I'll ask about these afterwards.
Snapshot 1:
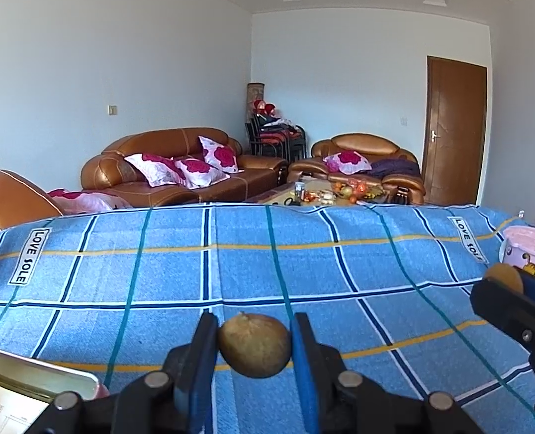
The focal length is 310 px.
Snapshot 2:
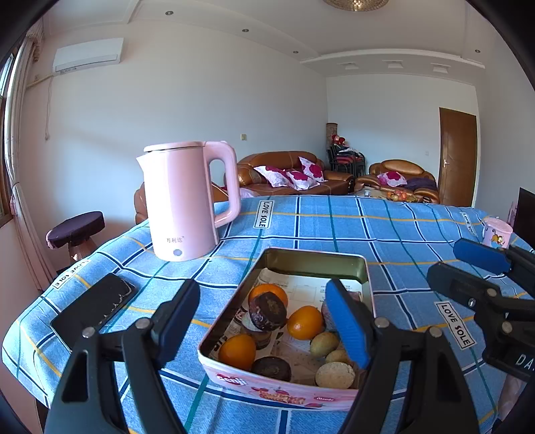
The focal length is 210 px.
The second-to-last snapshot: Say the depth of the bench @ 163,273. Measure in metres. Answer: About 0.30 m.
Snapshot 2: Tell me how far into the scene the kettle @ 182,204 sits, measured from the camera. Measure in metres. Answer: Approximately 0.34 m.
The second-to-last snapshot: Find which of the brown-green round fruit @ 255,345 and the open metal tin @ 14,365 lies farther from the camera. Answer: It would be the open metal tin.
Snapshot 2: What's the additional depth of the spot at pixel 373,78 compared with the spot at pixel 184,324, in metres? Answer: Around 2.88 m, I think.
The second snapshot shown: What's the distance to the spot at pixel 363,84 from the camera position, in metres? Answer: I'd estimate 3.17 m.
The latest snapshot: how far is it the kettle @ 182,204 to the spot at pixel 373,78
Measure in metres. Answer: Approximately 4.79 m.
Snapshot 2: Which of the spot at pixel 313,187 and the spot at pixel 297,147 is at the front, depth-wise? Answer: The nearer one is the spot at pixel 313,187.
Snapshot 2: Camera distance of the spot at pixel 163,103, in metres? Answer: 1.77 m or so.
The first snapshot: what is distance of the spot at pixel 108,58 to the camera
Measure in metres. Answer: 2.17 m.
